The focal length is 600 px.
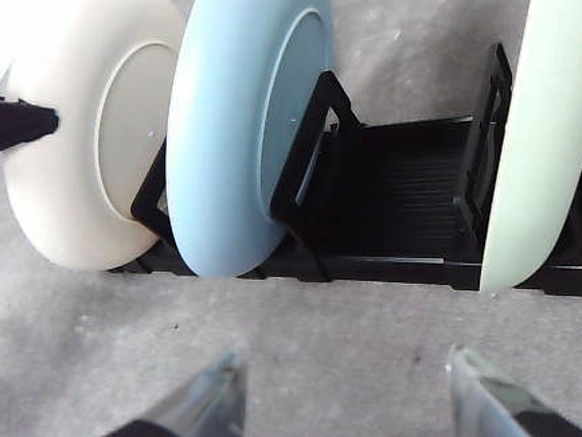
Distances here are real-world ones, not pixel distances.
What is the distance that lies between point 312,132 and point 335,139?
4.8 centimetres

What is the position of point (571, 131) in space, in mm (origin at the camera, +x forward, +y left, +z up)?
(185, -88, 28)

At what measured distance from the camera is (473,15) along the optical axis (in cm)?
45.3

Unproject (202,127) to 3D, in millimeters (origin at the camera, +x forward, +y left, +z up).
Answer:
(263, 37, 38)

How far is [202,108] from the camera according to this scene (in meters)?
0.260

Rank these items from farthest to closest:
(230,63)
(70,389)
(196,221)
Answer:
1. (70,389)
2. (196,221)
3. (230,63)

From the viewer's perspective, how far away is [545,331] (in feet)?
0.965

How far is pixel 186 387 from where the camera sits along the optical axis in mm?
108

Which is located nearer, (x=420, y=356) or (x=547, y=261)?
(x=547, y=261)

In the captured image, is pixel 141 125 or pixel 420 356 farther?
pixel 141 125

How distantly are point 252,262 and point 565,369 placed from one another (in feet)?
0.587

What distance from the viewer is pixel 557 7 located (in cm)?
16.8

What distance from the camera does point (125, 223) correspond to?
41.7 centimetres

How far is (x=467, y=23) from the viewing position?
453 millimetres

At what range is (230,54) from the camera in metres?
0.262

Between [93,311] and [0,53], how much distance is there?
1.962 ft

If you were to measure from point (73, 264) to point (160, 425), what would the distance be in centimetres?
33.8

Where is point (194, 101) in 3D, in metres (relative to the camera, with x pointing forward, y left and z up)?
(0.259, 0.040, 0.048)

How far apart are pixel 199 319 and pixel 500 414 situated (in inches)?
13.96

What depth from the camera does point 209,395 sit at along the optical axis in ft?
0.341

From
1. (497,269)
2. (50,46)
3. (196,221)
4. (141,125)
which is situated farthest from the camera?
(141,125)

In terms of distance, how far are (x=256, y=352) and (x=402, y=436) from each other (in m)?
0.118

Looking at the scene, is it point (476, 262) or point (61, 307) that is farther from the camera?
point (61, 307)
